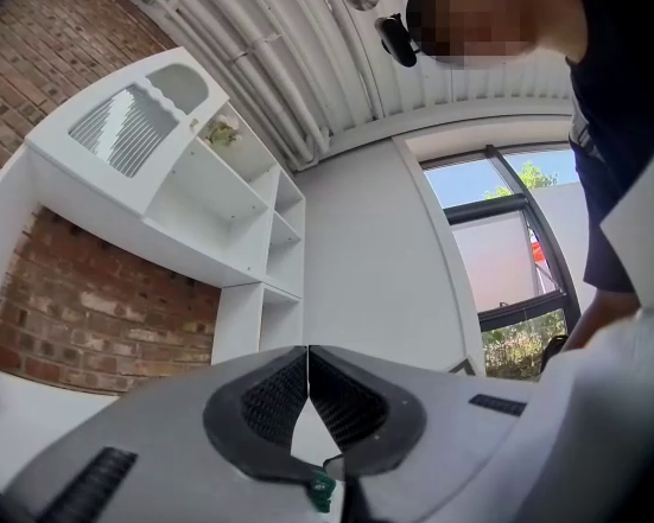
the spot at (189, 327) vs the spot at (436, 234), which is further away

spot at (436, 234)

distance camera the spot at (273, 256)
Use millimeters. A rough figure will do.

1004

Compared with the spot at (281, 272), is the spot at (207, 293) closer to the camera?

yes

If I'm looking through this camera, how far away is the spot at (440, 247) (millimeters)? A rough figure will do.

1037

Work out how far the spot at (388, 346) is from the camera's viewpoint. Use millimeters. A rough figure will do.

940

I want to know how far the spot at (273, 256) is from the spot at (281, 272). Use millimeters. A rough figure will do.

121

